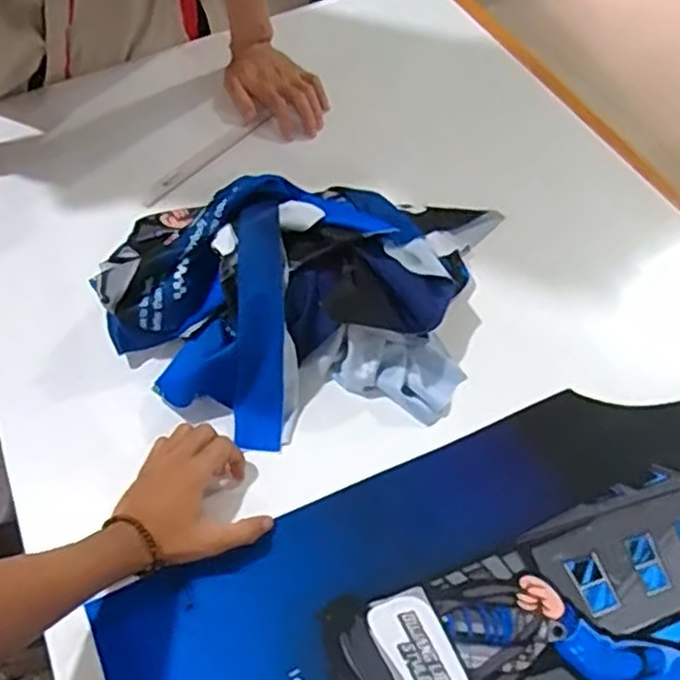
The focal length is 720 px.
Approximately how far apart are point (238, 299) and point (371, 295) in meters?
0.128

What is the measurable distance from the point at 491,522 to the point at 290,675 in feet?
0.692

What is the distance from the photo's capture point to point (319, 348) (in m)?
0.710

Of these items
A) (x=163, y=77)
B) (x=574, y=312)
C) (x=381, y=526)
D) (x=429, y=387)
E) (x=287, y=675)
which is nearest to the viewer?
(x=287, y=675)

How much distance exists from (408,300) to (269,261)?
14.0 centimetres

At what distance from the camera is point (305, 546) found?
62.9 centimetres

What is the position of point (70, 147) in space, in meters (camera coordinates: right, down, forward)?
(-0.354, -0.253, 0.919)

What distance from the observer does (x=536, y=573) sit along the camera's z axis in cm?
61.7

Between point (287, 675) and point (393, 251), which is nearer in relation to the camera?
point (287, 675)

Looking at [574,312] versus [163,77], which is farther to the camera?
[163,77]

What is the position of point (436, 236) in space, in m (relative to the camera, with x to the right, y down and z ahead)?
(0.102, -0.111, 0.783)

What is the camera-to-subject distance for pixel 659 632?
0.595 metres

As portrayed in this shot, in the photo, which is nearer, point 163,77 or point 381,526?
point 381,526

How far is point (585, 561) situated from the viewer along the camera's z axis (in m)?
0.623

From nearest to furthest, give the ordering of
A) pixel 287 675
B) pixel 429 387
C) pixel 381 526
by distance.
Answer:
1. pixel 287 675
2. pixel 381 526
3. pixel 429 387

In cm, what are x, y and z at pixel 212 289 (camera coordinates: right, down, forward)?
(-12.4, -4.9, 69.2)

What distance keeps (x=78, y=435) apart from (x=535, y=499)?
1.503 ft

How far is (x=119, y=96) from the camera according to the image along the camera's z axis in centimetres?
95.7

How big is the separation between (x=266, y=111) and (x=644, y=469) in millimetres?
613

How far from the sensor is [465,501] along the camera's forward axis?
647 mm

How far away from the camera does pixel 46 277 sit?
81.6 cm

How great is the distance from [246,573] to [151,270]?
0.293 metres

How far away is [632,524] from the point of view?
64.3cm
